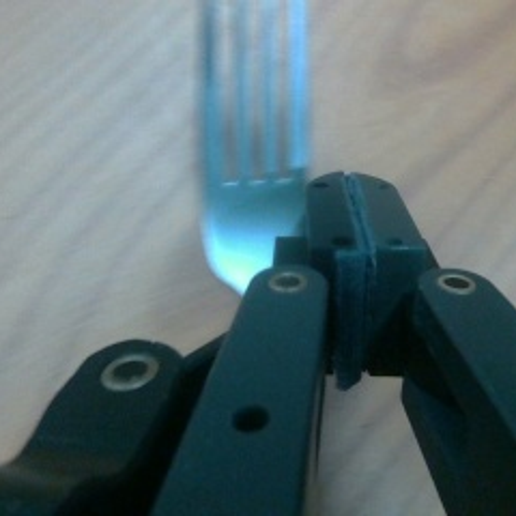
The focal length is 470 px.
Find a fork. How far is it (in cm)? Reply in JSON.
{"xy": [254, 140], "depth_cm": 10.5}
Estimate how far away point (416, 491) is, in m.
0.106
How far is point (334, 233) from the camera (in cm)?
8.0
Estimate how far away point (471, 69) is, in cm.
12.1
